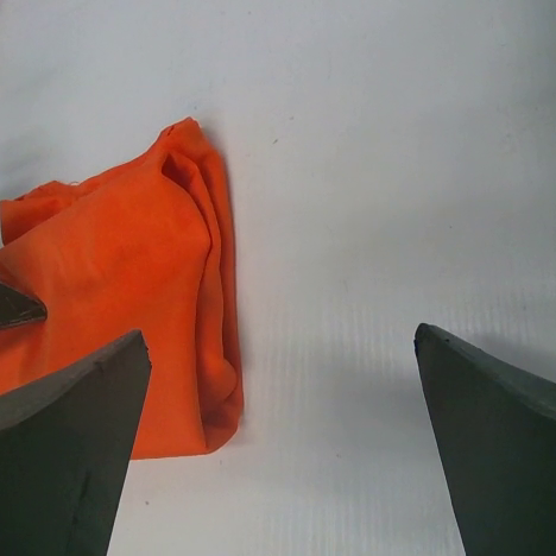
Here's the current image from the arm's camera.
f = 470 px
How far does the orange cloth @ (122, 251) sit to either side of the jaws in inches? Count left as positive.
+4
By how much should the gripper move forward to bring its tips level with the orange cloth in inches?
5
